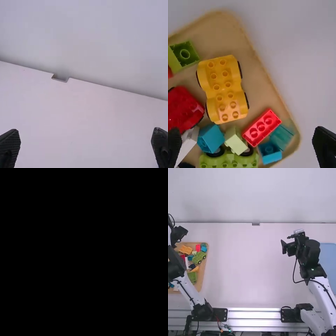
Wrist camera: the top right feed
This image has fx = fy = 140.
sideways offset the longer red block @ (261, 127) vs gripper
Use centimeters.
right 2.4 centimeters
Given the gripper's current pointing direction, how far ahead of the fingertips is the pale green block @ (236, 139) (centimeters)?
7.8 centimeters
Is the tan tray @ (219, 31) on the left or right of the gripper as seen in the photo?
left
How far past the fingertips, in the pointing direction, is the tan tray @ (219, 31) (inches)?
5.8 inches
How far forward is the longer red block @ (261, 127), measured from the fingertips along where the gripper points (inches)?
4.1 inches
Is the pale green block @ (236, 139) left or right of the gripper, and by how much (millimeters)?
left 17 millimeters
